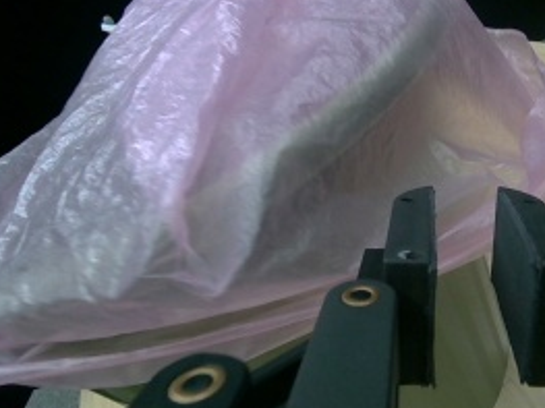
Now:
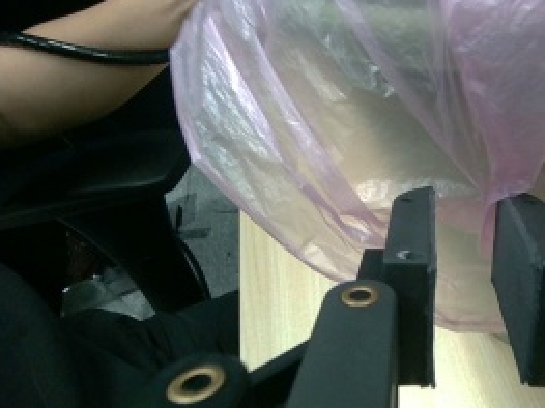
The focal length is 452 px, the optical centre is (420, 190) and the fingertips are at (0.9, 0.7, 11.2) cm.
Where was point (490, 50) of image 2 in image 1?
[39, 305]
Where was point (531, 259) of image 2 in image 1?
out of view
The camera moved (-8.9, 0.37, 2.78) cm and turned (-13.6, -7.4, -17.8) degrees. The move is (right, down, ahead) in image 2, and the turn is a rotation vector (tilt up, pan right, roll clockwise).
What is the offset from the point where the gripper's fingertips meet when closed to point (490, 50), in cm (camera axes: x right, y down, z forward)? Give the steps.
In image 1: (39, 305)
Lens distortion: small
Corrected for the turn = (39, 305) rotated by (13.6, 7.4, 17.8) degrees = (130, 90)
Shift in x = 130 − 490 = -360 px
Pixels from centre = 130 − 420 = -290 px
Depth = (focal length × move right − pixels from centre × move ahead) / shift = (452 × (-8.9) − (-290) × 2.78) / (-360) = (-4022.8 − (-806.2)) / (-360) = -3216.6 / (-360) = 8.9 cm
Right of the camera = (x − centre x) × depth / focal length = (490 − 420) × 8.9 / 452 = 1.4 cm
Down from the camera = (y − centre y) × depth / focal length = (50 − 190) × 8.9 / 452 = -2.8 cm
Offset = (right, down, depth) − fingertips = (1.4, -2.8, 8.9) − (0.9, 0.7, 11.2) = (0.5, -3.5, -2.3) cm
Would the fingertips close on that exact spot? no
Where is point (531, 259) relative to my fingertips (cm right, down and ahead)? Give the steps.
In image 1: out of view, so can't triangulate
Estimated depth ≈ 7.9 cm
Right of the camera = (x − centre x) × depth / focal length = (531 − 420) × 7.9 / 452 = 1.9 cm
Down from the camera = (y − centre y) × depth / focal length = (259 − 190) × 7.9 / 452 = 1.2 cm
Offset = (right, down, depth) − fingertips = (1.9, 1.2, 7.9) − (0.9, 0.7, 11.2) = (1.0, 0.5, -3.3) cm
Would the fingertips close on that exact spot? maybe
